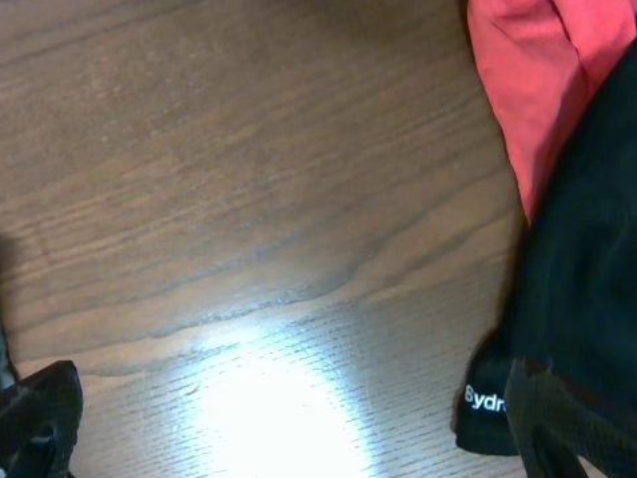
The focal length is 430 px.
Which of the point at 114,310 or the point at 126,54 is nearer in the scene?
the point at 126,54

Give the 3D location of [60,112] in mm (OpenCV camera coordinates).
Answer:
(-146, -72, 235)

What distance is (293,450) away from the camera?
0.27 m

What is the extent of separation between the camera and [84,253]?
24.7 centimetres

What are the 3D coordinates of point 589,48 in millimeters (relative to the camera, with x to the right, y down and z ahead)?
(141, -100, 234)

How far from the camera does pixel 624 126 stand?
0.757 feet

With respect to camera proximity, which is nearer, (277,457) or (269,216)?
(269,216)

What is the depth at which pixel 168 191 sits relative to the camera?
24.4cm

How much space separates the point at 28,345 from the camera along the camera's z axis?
0.25 metres

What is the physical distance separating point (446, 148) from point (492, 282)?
0.269 feet

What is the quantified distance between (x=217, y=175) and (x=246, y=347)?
10.4 cm

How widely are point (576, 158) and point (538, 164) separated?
0.02 metres

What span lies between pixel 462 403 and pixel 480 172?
13.7 centimetres

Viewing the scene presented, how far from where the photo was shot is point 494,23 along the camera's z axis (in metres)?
0.23

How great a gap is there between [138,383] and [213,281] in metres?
0.08

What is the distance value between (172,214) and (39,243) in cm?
8.3

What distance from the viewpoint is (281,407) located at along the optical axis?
26.5cm

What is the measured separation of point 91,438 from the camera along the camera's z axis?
0.866 ft

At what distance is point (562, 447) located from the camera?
0.259 ft

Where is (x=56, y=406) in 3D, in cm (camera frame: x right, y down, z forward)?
(-5.3, 3.4, 8.4)
